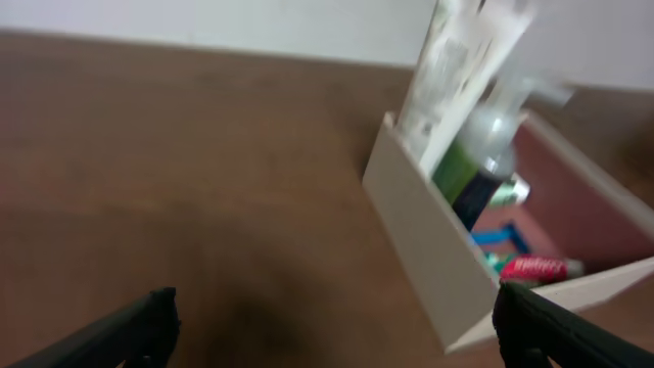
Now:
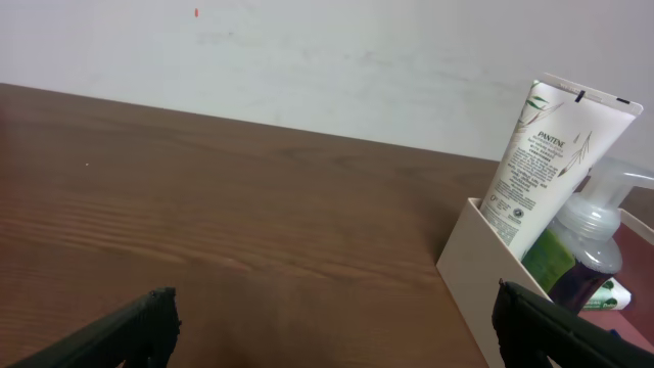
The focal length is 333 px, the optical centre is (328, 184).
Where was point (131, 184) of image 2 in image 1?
[15, 132]
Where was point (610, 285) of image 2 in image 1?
[512, 182]
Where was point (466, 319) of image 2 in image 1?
[387, 230]
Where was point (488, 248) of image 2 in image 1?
[402, 164]
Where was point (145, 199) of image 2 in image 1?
[37, 148]
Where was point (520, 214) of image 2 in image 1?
[430, 127]
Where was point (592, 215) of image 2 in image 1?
[495, 122]
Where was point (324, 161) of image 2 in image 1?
[246, 83]
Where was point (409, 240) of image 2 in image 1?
[335, 161]
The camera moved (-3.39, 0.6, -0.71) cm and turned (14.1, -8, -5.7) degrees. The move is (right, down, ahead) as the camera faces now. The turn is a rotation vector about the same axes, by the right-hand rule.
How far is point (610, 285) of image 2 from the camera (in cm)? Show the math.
In image 1: (512, 182)
Lens distortion: small
With the camera's turn undone = (512, 182) rotated by (-14.1, 8, 5.7) degrees = (582, 293)
Disparity in x = 582 - 610 = -28 px
Pixels from centre = 582 - 328 = 254 px
Depth = (focal length × move right - pixels from centre × move ahead) / disparity = (333 × (-3.39) - 254 × (-0.71)) / (-28) = (-1128.87 - (-180.34)) / (-28) = -948.53 / (-28) = 33.9 cm
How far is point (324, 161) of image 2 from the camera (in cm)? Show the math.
In image 1: (246, 83)
Lens distortion: small
With the camera's turn undone = (246, 83) rotated by (-14.1, 8, 5.7) degrees = (302, 164)
Disparity in x = 302 - 324 = -22 px
Pixels from centre = 302 - 328 = -26 px
Depth = (focal length × move right - pixels from centre × move ahead) / disparity = (333 × (-3.39) - (-26) × (-0.71)) / (-22) = (-1128.87 - 18.46) / (-22) = -1147.33 / (-22) = 52.2 cm
